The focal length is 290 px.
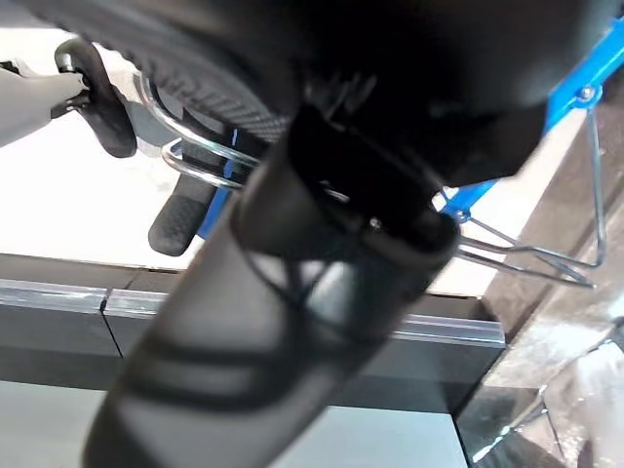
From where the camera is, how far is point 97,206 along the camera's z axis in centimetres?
56.5

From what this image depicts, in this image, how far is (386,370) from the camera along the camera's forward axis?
0.635 metres

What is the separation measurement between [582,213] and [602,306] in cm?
18.5

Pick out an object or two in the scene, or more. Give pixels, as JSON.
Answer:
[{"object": "wire handle", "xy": [206, 176]}]

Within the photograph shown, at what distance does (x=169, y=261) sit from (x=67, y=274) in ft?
0.690

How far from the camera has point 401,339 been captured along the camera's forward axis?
574mm

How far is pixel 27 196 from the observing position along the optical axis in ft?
1.819

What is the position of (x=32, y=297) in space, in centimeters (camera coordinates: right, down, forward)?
(-55.7, 9.9, 56.8)

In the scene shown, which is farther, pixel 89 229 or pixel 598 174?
pixel 89 229

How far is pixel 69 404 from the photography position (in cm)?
66.3

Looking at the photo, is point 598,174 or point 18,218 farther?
point 18,218

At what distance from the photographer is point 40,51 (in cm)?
45.4

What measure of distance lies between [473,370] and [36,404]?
3.227ft

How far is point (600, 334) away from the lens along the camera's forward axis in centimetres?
53.9

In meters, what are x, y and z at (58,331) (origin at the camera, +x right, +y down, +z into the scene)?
(-0.521, 0.171, 0.587)

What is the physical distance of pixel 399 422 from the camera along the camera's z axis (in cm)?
70.9

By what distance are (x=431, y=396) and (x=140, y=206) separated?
0.760 meters
